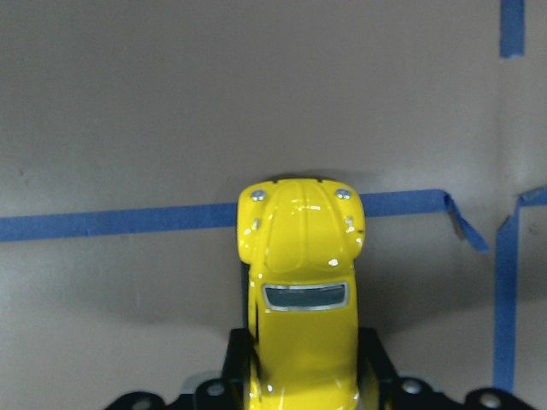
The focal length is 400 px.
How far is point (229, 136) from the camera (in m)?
0.165
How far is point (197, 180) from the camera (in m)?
0.167
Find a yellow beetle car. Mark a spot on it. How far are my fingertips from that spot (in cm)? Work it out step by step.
Where the fingertips would meet: at (306, 348), depth ≈ 16.0 cm
Yellow beetle car: at (301, 225), depth ≈ 14.5 cm
Forward = object depth - fingertip depth = 14.5 - 16.0 = -1.5 cm
Right of the fingertips ≈ -0.3 cm
Down from the fingertips ≈ -5.1 cm
Distance = √(forward² + right² + down²) = √((-1.5)² + (-0.3)² + (-5.1)²) = 5.3 cm
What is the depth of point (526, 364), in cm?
18.6
